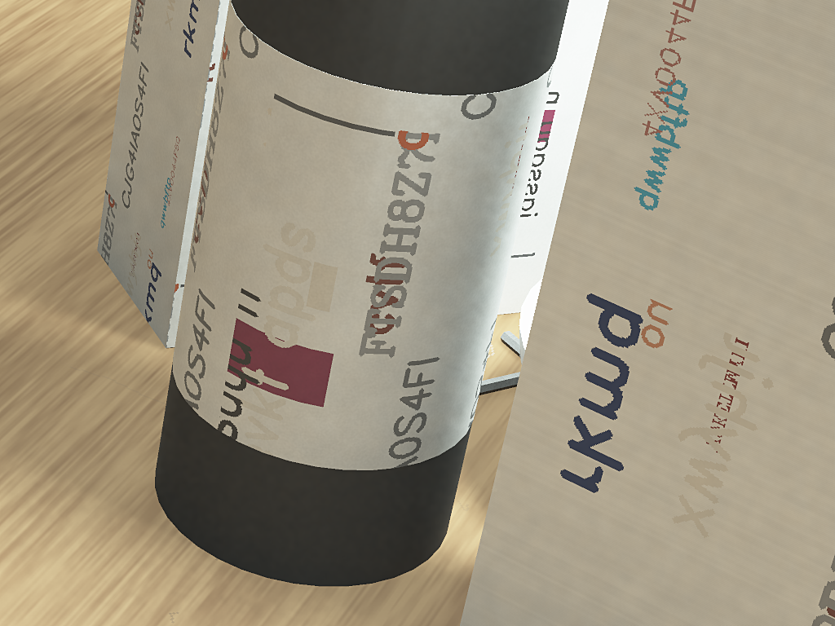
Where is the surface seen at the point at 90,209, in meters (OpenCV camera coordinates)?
(-0.113, -0.036, 0.880)

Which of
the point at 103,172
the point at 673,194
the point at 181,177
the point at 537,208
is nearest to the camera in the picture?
the point at 673,194

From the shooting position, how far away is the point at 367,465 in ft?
2.289

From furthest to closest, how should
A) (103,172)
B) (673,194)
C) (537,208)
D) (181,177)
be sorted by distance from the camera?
(103,172), (537,208), (181,177), (673,194)

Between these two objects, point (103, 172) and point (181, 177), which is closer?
point (181, 177)

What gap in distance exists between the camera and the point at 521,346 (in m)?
0.762

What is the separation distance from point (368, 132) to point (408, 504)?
121 millimetres

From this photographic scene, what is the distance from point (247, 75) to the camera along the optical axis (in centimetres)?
65.8

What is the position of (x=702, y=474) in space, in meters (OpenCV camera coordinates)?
(0.071, 0.040, 0.632)

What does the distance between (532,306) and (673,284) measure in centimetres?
16.3

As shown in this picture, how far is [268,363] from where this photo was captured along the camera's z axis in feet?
2.245

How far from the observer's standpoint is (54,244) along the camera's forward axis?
0.854 metres

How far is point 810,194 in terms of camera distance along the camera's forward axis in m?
0.589

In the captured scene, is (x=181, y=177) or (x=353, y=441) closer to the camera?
(x=353, y=441)

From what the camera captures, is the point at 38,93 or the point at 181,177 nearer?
the point at 181,177

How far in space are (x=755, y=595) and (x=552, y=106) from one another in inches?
9.45

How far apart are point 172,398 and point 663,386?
0.529ft

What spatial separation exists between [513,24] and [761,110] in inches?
3.17

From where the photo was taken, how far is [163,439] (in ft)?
2.408

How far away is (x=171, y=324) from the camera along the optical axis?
805mm

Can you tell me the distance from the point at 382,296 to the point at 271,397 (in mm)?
44

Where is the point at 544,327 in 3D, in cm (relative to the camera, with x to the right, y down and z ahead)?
(3.2, 0.4, 64.0)

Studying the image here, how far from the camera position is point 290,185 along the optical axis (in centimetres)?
65.9
